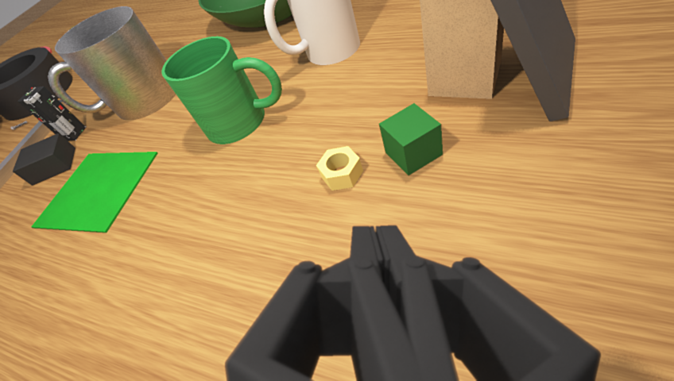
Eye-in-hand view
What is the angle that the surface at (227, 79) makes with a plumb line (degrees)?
0°
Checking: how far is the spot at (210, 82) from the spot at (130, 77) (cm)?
16 centimetres
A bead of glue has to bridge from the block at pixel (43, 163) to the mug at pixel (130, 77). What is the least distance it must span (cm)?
3 centimetres
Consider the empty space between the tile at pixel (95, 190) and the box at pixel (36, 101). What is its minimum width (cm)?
5 centimetres
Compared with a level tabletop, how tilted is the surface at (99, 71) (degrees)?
89°
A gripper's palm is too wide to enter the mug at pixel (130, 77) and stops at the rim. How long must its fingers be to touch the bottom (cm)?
9 centimetres
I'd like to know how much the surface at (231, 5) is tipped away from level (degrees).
40°
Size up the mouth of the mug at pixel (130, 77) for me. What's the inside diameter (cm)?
9 centimetres
